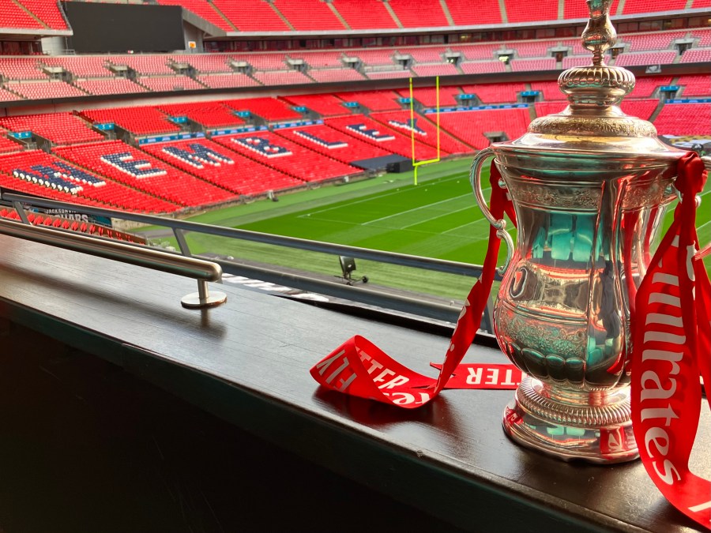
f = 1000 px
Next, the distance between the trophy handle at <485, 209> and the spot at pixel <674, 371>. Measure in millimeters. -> Best guess: 369 mm.
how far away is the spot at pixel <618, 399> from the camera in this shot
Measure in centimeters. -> Close to 151.4 cm.
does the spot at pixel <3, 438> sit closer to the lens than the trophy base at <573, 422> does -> no
